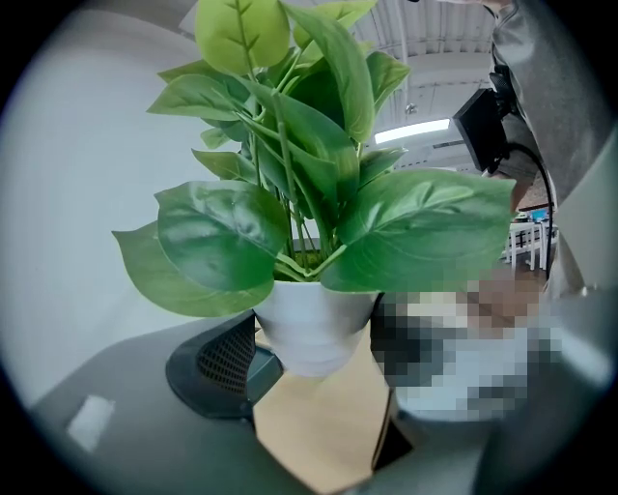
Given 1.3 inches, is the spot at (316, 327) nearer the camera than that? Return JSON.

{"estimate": false}

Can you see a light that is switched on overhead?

Yes, a bright light is on at the ceiling.

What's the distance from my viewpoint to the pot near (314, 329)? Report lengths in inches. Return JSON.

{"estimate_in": 2.9}

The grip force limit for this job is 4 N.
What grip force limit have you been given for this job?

The grip force limit is 4 N.

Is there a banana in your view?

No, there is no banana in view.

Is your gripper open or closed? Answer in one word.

Open

